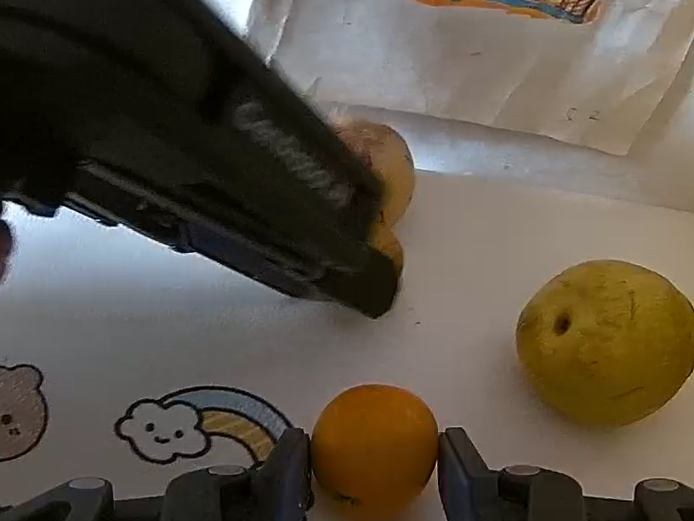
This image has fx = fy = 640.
In 'from the camera, the green fruit at pixel (x=610, y=337) is on the ___ of the small orange fruit at pixel (x=373, y=449)', which option is incorrect, left or right?
left
Would a coin placed midway between the green fruit at pixel (x=610, y=337) and the small orange fruit at pixel (x=373, y=449) be on the right of the small orange fruit at pixel (x=373, y=449) in the photo?
yes
